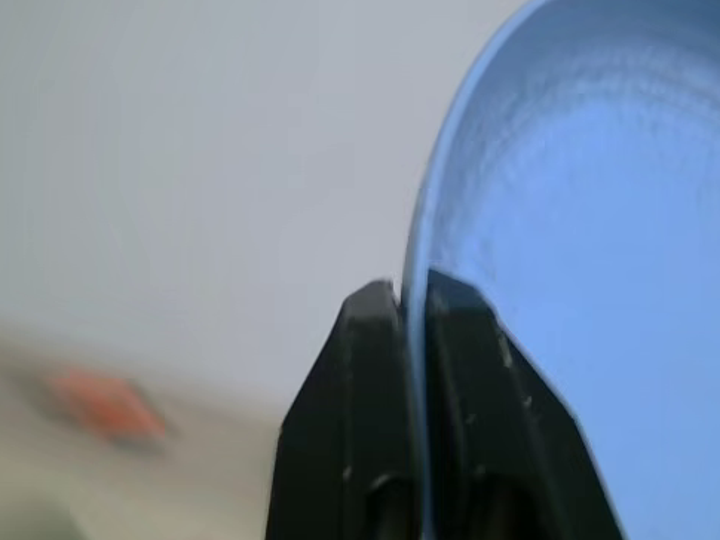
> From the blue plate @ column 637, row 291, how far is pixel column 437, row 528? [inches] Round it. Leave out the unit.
3
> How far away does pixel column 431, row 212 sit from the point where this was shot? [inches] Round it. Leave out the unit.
3
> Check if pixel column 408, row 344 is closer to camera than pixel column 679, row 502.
Yes.
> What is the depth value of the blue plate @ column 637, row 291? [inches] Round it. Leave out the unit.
5
